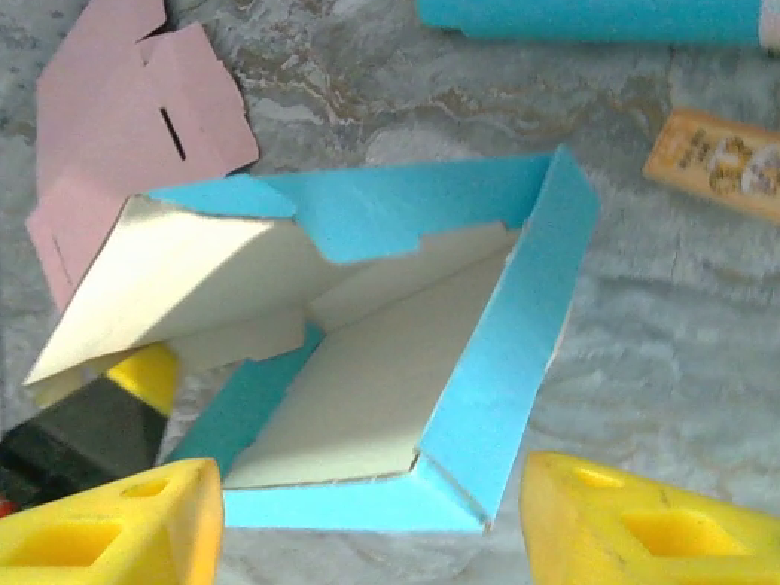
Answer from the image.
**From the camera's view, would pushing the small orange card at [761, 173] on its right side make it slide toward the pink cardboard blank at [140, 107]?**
Yes.

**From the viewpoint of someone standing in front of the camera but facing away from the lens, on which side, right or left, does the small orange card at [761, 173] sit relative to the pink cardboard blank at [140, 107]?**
Right.

